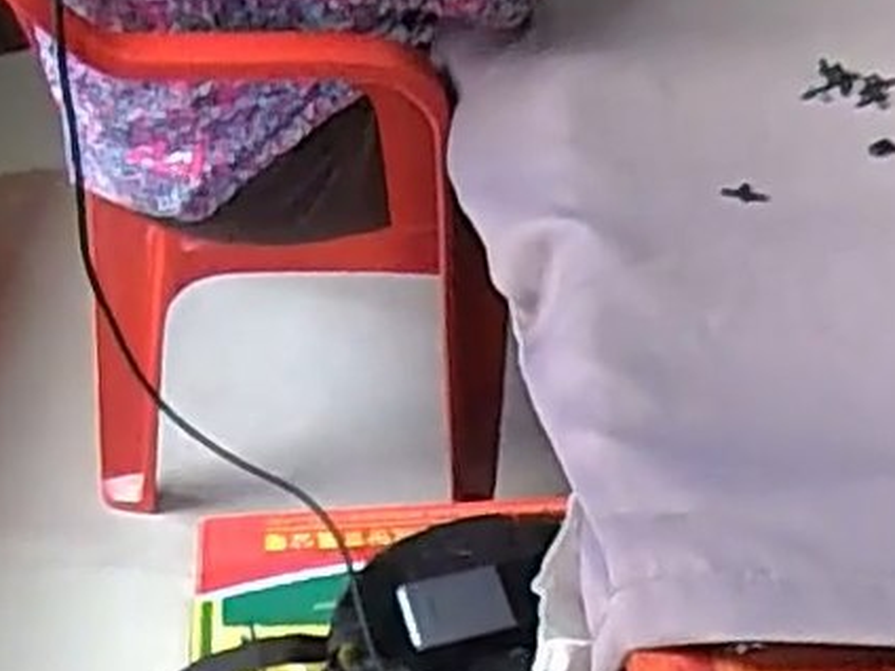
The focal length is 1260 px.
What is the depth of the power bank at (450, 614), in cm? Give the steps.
Endpoints: (402, 622), (508, 595)
True span ≈ 7.8 cm
Apparent span = √((508 - 402)² + (622 - 595)²) = 109 px
Distance from the camera = focal length · true span / apparent span = 1260 · 7.8 / 109 = 90.2 cm
